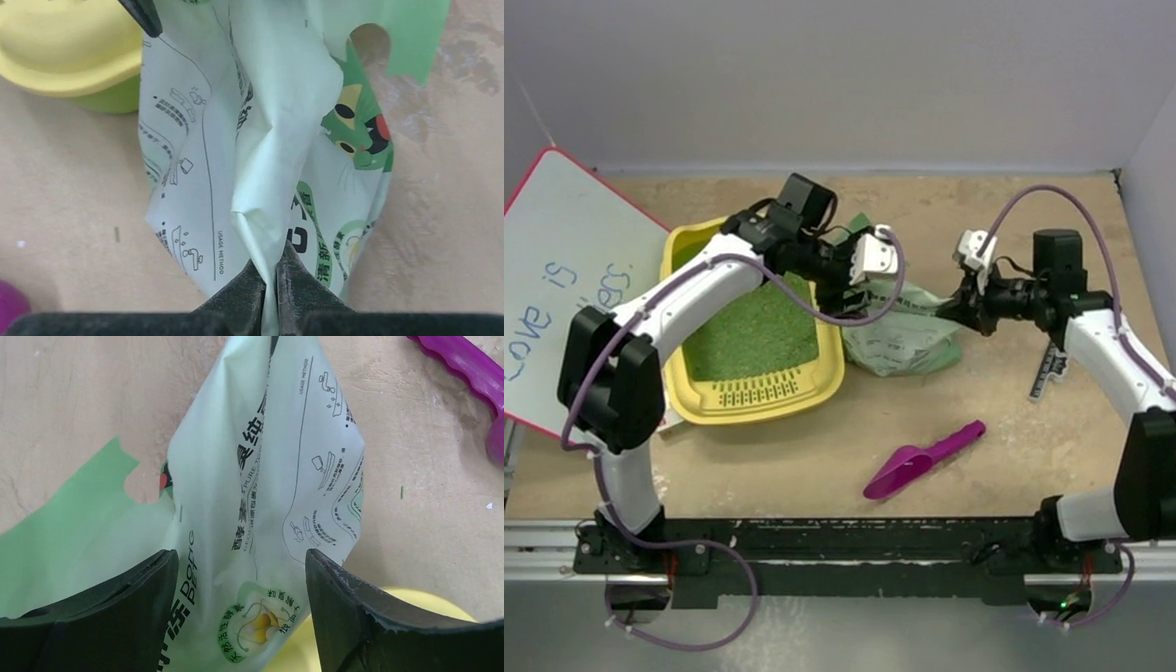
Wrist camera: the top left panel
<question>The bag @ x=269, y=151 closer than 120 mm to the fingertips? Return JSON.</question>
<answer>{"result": true}</answer>
